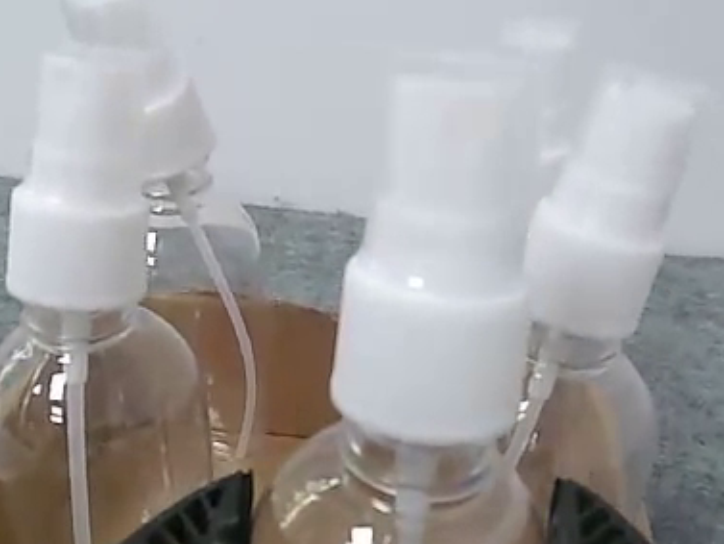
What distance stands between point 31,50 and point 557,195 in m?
0.319

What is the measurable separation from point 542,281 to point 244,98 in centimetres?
27.0

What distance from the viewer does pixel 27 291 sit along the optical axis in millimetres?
137

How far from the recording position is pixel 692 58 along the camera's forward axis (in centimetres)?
34.0

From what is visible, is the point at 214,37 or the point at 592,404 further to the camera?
the point at 214,37

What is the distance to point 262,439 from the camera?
0.858ft

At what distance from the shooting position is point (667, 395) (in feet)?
0.945

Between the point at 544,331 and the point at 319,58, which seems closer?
the point at 544,331

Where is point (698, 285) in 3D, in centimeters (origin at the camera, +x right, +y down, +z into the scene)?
(13.4, 0.6, 34.7)

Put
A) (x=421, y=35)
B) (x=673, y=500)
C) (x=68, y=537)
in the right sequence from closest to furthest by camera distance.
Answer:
(x=68, y=537), (x=673, y=500), (x=421, y=35)

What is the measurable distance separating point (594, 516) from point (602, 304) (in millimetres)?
34

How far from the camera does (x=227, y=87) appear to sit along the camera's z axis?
381mm

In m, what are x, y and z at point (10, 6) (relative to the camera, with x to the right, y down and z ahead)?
(-0.152, -0.114, 0.382)

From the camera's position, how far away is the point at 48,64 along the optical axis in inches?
5.16

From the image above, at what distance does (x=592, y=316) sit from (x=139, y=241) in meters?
0.074

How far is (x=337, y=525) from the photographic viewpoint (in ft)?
0.355

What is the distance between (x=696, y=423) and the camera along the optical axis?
0.276 m

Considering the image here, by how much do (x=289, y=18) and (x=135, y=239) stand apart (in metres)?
0.244

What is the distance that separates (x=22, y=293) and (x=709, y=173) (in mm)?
298

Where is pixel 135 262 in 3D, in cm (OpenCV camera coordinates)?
(-3.7, -0.2, 14.2)

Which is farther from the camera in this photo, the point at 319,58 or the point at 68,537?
the point at 319,58

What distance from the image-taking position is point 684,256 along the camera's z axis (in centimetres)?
36.7

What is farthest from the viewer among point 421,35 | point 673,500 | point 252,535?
point 421,35
